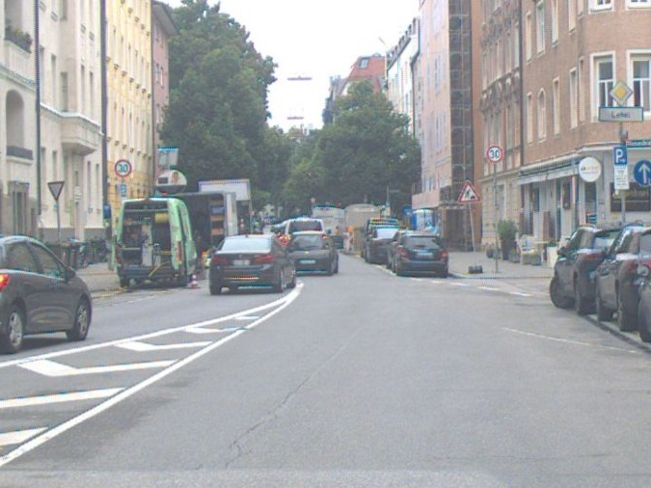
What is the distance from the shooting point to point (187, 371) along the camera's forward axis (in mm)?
17903

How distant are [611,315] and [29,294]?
10.8m

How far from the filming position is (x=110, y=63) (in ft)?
257

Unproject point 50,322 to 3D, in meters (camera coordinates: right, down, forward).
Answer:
(-3.98, 1.09, 23.11)

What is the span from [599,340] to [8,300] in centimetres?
841

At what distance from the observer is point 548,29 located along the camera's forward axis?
62280 mm

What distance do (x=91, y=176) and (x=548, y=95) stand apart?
22.0 metres

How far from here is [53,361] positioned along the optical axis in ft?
64.8

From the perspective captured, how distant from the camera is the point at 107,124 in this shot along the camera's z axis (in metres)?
76.7

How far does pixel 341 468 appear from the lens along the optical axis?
1044 centimetres

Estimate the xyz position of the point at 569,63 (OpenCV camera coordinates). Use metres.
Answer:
(9.05, -6.41, 57.24)

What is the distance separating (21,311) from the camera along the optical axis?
66.8 ft

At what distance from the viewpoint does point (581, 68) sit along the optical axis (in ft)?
173

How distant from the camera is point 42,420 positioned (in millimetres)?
13322

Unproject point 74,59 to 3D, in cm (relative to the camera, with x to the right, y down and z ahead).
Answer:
(-994, -705, 6323)
